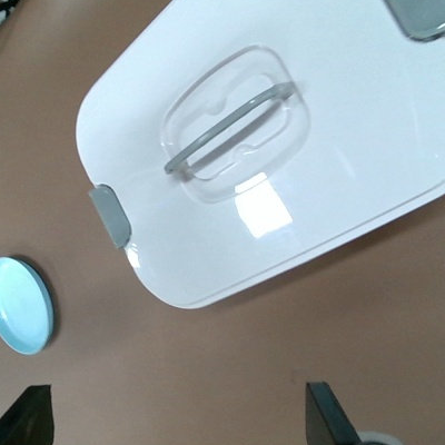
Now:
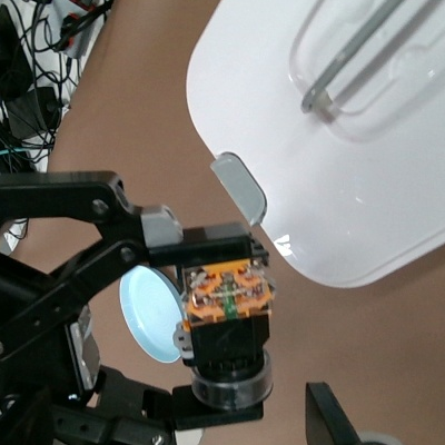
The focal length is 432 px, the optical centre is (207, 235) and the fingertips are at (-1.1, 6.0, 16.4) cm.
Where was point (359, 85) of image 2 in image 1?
[209, 160]
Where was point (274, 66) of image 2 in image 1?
[150, 128]
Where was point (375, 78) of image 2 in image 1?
[220, 159]
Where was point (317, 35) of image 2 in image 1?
[184, 114]
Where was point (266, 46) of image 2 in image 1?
[146, 111]
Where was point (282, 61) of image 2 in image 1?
[156, 127]
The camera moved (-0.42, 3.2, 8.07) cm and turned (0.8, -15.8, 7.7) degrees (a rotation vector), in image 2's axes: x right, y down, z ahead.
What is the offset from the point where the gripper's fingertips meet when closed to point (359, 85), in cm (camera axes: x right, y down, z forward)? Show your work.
Same point in image 1: (209, 160)
Lens distortion: small
Corrected for the turn = (209, 160) rotated by (-0.8, 15.8, -7.7) degrees = (321, 156)
Shift in y = 156 − 85 = 71 px
Pixels from centre = 156 − 235 = -79 px
Depth = (focal length × move down − pixels from centre × move ahead) ÷ shift = (432 × 3.2 − (-79) × 8.07) ÷ 71 = (1382.4 − (-637.53)) ÷ 71 = 2019.93 ÷ 71 = 28.4 cm
Right of the camera ≈ 10.2 cm
Down from the camera ≈ -10.0 cm
Offset = (right, down, depth) − fingertips = (10.2, -10.0, 28.4) − (-1.1, 6.0, 16.4) = (11.3, -16.0, 12.0) cm
Would the fingertips close on that exact spot? no
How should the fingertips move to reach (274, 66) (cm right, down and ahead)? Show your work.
Same point in image 1: (150, 128)
Lens distortion: small
Corrected for the turn = (150, 128) rotated by (-0.8, 15.8, -7.7) degrees = (256, 135)
Shift in y = 135 − 66 = 69 px
Pixels from centre = 135 − 235 = -100 px
Depth = (focal length × move down − pixels from centre × move ahead) ÷ shift = (432 × 3.2 − (-100) × 8.07) ÷ 69 = (1382.4 − (-807)) ÷ 69 = 2189.4 ÷ 69 = 31.7 cm
Right of the camera = (x − centre x) × depth ÷ focal length = (274 − 207) × 31.7 ÷ 432 = 4.9 cm
Down from the camera = (y − centre y) × depth ÷ focal length = (66 − 235) × 31.7 ÷ 432 = -12.4 cm
Offset = (right, down, depth) − fingertips = (4.9, -12.4, 31.7) − (-1.1, 6.0, 16.4) = (6.0, -18.4, 15.3) cm
Would the fingertips close on that exact spot? no
